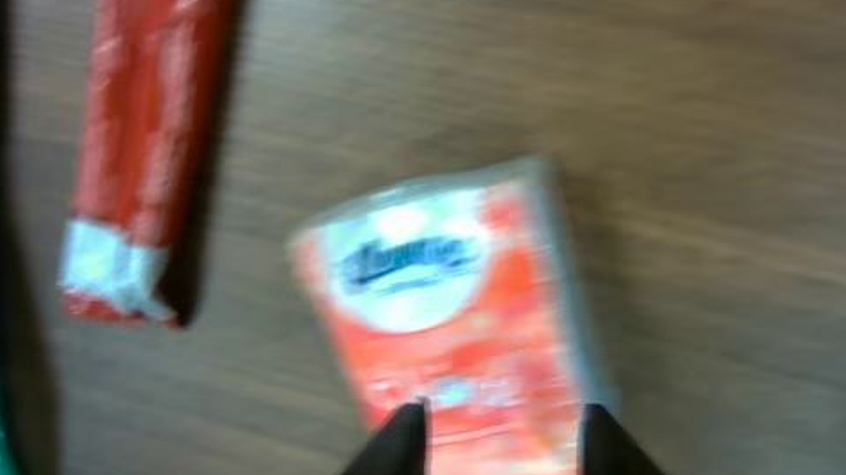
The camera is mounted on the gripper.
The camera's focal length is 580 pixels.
how far ahead of the gripper tips is the packet at pixel [447, 319] along its axis
In inches, please. Leave out the unit. Answer: 1.2
Please say if the packet at pixel [447, 319] is on the left or right of the tool. Answer: left
